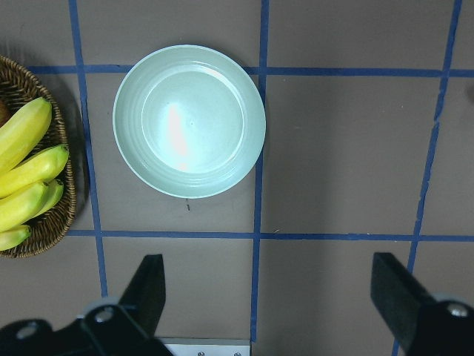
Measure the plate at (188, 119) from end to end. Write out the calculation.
Real span ≈ 19.8 cm
Opposite edges: (112, 121), (265, 121)
Apparent span = 265 - 112 = 153 px
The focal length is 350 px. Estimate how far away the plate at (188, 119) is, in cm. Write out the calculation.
Depth = focal length * real span / apparent span = 350 * 19.8 / 153 = 45.3 cm
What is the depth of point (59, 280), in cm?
55.2
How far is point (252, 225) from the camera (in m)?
0.520
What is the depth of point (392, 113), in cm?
47.0
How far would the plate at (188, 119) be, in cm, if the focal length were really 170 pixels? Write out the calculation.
Depth = focal length * real span / apparent span = 170 * 19.8 / 153 = 22.0 cm
